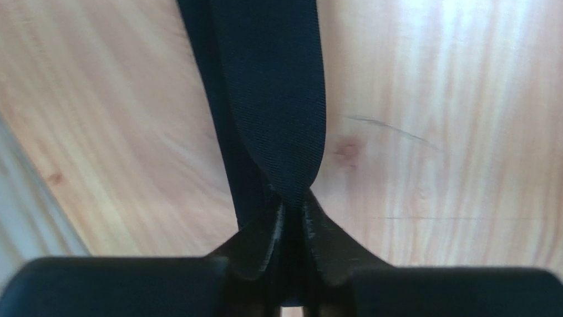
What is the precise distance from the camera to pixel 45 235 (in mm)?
184

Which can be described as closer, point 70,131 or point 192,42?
point 192,42

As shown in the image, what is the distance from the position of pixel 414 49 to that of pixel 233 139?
7.9cm

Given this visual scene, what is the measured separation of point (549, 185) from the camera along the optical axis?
155mm

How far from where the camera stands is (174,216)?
0.190 meters

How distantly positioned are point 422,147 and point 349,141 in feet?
0.102

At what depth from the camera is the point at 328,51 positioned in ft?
0.425

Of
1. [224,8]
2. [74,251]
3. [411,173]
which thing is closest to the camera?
[224,8]

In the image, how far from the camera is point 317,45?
0.405ft

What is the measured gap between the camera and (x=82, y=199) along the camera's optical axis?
18.8 cm

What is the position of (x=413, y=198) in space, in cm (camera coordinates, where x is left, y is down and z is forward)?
(-6.2, 1.9, 16.7)

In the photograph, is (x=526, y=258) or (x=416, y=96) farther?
(x=526, y=258)

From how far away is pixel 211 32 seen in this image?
0.127 m

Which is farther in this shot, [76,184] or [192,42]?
[76,184]

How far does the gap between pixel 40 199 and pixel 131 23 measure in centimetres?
10.8

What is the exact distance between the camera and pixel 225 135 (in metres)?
0.154

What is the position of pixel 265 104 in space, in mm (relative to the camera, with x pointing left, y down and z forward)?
(6, -19, 128)

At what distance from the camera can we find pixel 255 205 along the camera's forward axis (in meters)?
0.172

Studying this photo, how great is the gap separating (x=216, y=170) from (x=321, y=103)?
0.209ft

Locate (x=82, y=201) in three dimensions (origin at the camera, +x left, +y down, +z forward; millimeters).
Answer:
(102, 22, 189)

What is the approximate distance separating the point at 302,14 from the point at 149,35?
2.26 inches

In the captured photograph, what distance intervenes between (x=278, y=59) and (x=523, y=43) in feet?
0.281

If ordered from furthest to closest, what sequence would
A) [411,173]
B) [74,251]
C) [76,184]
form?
[74,251] > [76,184] > [411,173]
